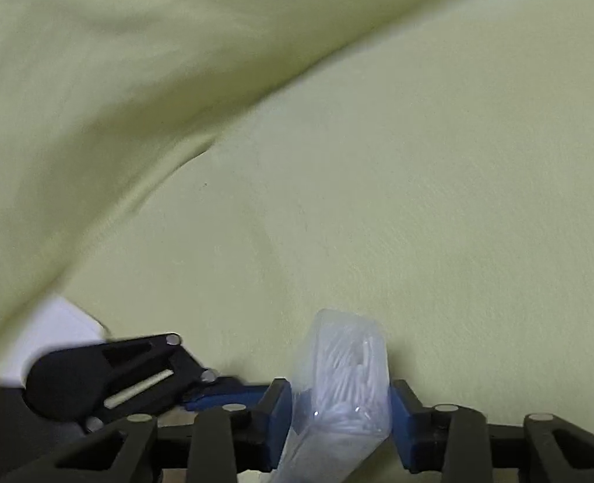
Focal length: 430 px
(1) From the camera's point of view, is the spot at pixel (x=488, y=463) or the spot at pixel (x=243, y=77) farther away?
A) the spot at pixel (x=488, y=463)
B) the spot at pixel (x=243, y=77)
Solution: B
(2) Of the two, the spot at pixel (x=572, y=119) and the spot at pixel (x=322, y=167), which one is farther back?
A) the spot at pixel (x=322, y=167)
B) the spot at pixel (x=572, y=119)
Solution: A
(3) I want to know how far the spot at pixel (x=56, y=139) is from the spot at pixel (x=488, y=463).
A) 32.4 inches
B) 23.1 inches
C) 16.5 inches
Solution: B
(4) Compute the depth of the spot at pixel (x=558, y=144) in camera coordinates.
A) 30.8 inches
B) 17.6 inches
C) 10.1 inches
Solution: C
